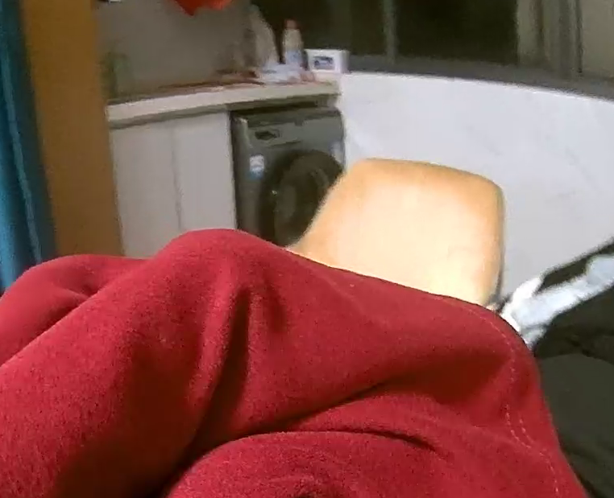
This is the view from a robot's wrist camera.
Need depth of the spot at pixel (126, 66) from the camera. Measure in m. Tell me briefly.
Looks like 1.97 m.

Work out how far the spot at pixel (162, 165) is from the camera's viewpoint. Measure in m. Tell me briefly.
Looks like 1.84 m.

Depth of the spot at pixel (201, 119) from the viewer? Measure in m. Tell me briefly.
Roughly 1.93 m.

